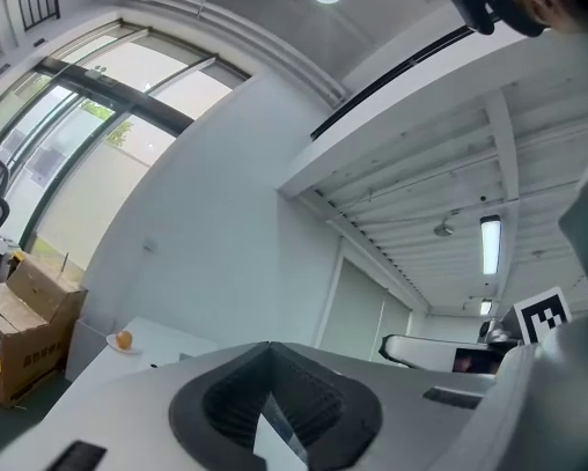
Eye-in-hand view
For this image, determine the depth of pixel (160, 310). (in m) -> Approx. 1.056 m.
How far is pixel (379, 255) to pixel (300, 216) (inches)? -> Approx. 64.8 in.
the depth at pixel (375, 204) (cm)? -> Approx. 203.9 cm.
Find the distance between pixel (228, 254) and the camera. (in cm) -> Approx. 149.4 cm.
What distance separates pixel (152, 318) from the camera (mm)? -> Approx. 1002 mm.
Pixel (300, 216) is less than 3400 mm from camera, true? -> Yes.
